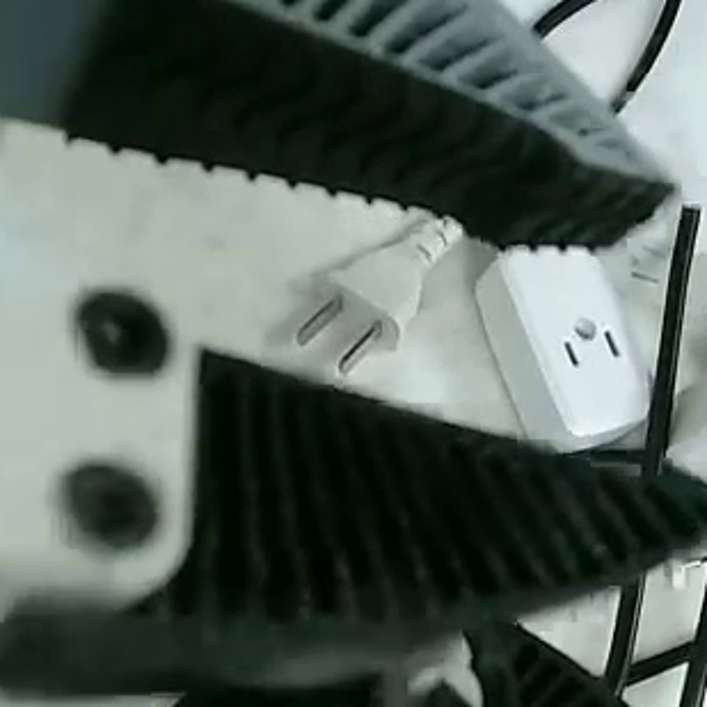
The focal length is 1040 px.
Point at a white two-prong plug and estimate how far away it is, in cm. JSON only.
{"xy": [376, 294], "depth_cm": 26.3}
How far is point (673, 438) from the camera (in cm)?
24.2
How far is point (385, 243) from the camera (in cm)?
28.0
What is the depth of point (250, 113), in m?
0.082
